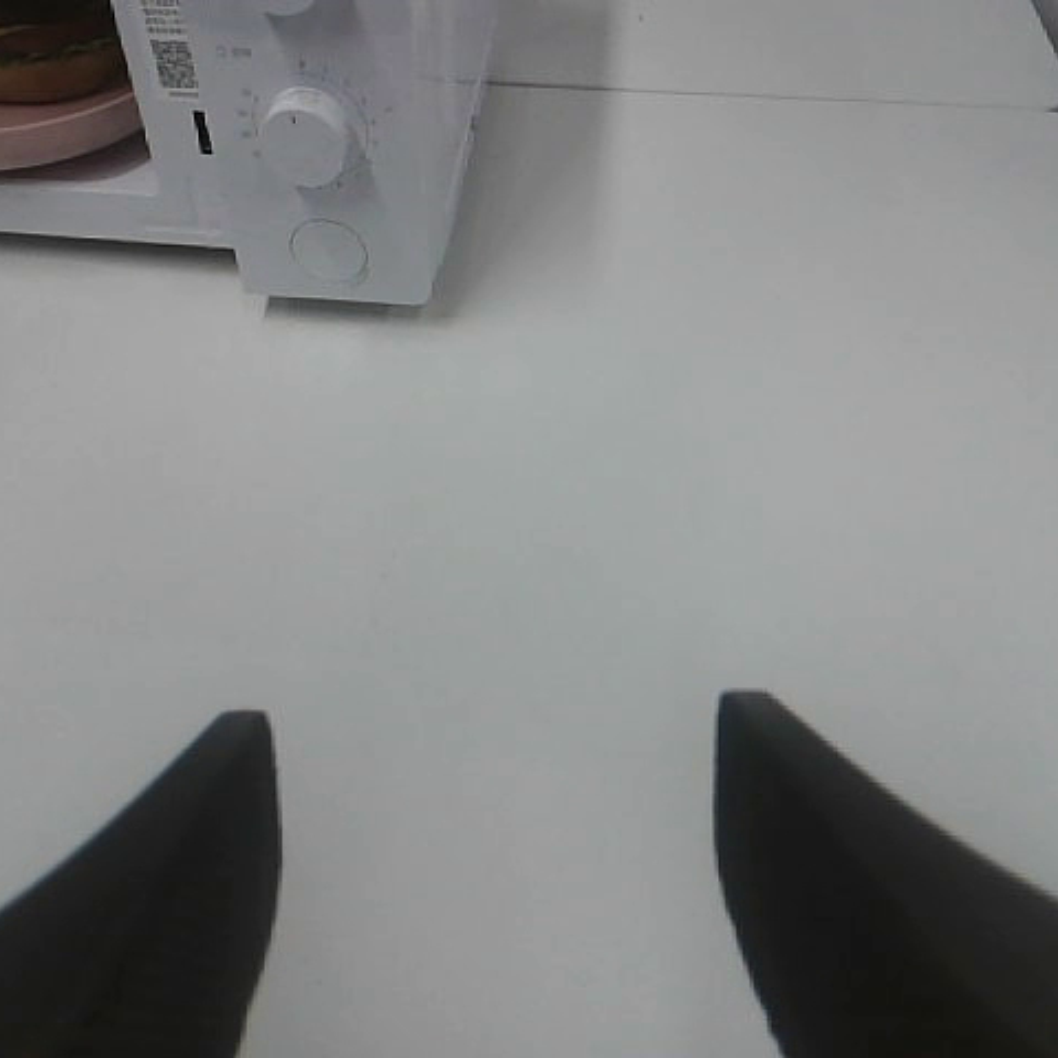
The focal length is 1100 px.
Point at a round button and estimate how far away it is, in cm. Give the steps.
Pixel: (331, 252)
Endpoints: (294, 252), (366, 252)
Span in pixels = 366 − 294 = 72 px
Actual span ≈ 3.4 cm
Distance from the camera = focal length × actual span ÷ span in pixels = 1100 × 3.4 ÷ 72 = 51.9 cm
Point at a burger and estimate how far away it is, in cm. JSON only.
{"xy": [7, 49], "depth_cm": 54.4}
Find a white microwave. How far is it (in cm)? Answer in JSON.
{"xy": [300, 144], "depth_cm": 45.2}
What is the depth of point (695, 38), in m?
0.75
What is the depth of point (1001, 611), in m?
0.43
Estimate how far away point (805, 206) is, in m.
0.62
